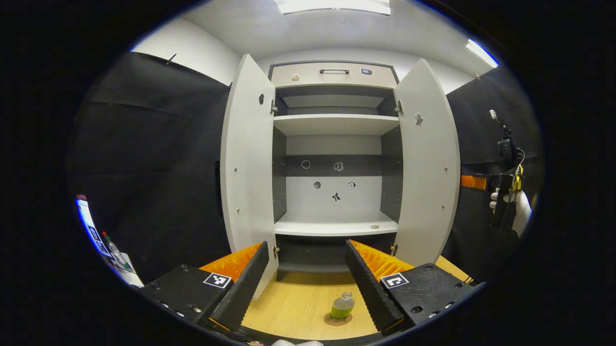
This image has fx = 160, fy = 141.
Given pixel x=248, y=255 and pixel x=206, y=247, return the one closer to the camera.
pixel x=248, y=255
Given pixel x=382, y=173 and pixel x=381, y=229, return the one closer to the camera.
pixel x=381, y=229
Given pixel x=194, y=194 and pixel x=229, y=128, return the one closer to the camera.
pixel x=229, y=128
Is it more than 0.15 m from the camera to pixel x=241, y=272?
No.
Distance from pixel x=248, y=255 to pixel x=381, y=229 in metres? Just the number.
0.513
